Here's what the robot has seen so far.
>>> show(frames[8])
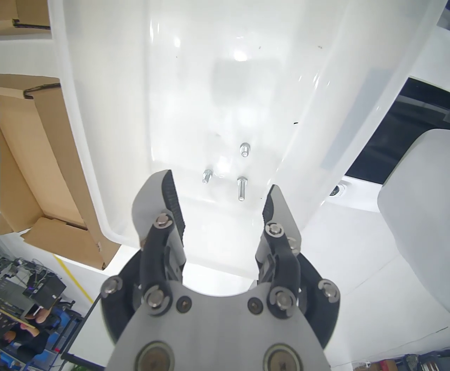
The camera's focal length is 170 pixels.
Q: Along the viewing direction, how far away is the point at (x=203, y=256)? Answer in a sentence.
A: Looking through the camera, the point at (x=203, y=256) is about 20.9 centimetres away.
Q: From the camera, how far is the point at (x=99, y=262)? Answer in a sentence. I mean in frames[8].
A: The estimated depth of the point at (x=99, y=262) from the camera is 32.3 centimetres.
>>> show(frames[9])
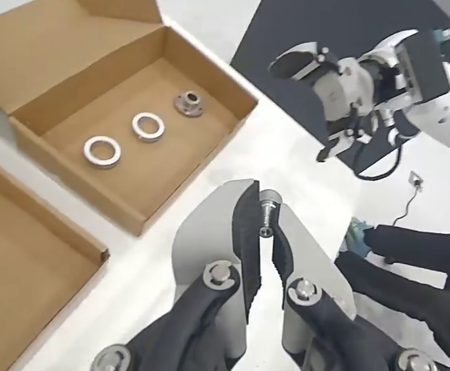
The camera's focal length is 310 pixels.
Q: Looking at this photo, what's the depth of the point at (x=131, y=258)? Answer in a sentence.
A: Looking through the camera, the point at (x=131, y=258) is about 44.2 centimetres away.
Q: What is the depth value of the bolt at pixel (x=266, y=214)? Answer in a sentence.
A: The bolt at pixel (x=266, y=214) lies at roughly 13.2 centimetres from the camera.
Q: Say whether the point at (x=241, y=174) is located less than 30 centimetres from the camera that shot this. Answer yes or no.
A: no
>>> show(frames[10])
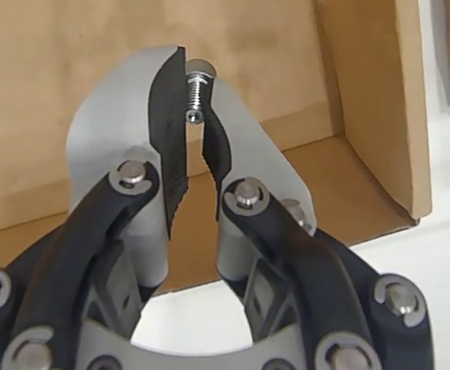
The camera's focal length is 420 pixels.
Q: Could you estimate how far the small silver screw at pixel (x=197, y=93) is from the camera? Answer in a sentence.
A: Measured from the camera, the small silver screw at pixel (x=197, y=93) is 13.1 centimetres away.
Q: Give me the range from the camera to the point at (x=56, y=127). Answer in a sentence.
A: As far as I can tell, the point at (x=56, y=127) is 19.8 centimetres from the camera.
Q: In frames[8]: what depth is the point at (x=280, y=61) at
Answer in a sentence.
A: The camera depth at the point at (x=280, y=61) is 15.3 centimetres.
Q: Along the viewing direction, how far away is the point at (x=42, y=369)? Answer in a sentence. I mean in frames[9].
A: The camera depth at the point at (x=42, y=369) is 35.3 centimetres.
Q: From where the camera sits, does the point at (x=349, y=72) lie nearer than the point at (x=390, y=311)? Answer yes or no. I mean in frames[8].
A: yes
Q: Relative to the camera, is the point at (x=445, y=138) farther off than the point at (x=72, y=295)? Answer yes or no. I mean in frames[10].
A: yes
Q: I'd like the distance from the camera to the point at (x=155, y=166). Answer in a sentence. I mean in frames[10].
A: The distance from the camera to the point at (x=155, y=166) is 10.1 centimetres.
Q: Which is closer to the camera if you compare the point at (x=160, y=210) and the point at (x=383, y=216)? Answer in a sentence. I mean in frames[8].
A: Of the two, the point at (x=160, y=210) and the point at (x=383, y=216), the one nearest the camera is the point at (x=160, y=210).
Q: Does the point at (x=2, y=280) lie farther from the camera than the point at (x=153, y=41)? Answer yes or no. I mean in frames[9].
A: no
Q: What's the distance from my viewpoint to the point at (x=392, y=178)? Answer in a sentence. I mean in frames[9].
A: As far as I can tell, the point at (x=392, y=178) is 187.6 centimetres from the camera.
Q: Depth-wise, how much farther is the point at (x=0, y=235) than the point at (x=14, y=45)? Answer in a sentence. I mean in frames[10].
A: From the viewpoint, the point at (x=0, y=235) is farther than the point at (x=14, y=45) by approximately 5.2 centimetres.
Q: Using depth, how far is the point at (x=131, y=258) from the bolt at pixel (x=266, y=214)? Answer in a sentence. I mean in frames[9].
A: The point at (x=131, y=258) and the bolt at pixel (x=266, y=214) are 35.6 centimetres apart.
